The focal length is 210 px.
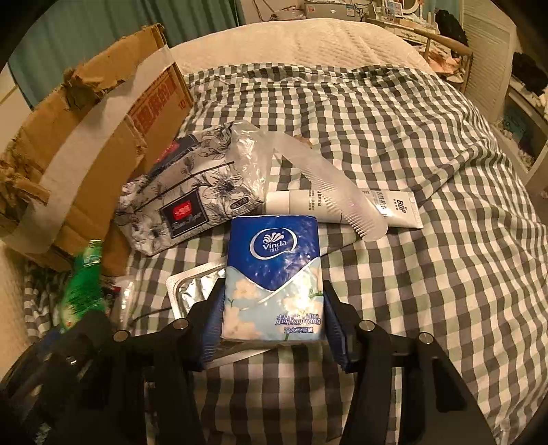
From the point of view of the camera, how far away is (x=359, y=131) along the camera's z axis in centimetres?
18.1

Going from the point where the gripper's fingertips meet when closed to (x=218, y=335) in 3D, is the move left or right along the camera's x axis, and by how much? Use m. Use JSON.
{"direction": "left", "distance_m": 0.027}

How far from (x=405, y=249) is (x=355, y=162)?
3.34 inches

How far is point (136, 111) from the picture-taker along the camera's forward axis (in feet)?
0.46

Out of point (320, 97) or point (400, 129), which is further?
point (320, 97)

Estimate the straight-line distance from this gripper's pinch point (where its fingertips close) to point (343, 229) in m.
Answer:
0.06

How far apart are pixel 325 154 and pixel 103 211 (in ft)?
0.60

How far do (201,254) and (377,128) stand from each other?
7.91 inches

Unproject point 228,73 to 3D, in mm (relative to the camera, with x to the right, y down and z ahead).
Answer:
(-68, -235, 250)

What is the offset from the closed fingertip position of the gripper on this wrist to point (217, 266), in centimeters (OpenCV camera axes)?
(-3.9, -1.2, 0.6)

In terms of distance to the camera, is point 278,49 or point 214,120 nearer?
point 214,120

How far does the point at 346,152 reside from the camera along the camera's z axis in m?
0.17

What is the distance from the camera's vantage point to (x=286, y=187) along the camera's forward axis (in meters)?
0.16

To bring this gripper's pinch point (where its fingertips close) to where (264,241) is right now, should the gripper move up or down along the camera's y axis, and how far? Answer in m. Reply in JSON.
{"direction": "up", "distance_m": 0.030}

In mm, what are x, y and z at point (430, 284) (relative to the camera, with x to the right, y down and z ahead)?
(98, 34, 102)

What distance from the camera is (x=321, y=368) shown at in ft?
0.34

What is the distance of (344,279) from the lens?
12.2 centimetres

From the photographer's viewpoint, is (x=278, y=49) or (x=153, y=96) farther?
(x=278, y=49)

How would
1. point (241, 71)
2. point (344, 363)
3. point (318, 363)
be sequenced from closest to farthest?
point (344, 363)
point (318, 363)
point (241, 71)

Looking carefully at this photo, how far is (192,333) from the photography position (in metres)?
0.07

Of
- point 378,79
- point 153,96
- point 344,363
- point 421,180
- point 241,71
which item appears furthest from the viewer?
point 241,71

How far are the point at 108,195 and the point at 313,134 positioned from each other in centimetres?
18.9

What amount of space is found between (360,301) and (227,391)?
0.319 ft

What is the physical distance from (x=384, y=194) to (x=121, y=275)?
21.8 centimetres

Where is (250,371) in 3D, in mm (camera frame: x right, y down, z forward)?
(-14, 83, 102)

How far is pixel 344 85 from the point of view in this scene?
222mm

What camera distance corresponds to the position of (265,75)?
0.790ft
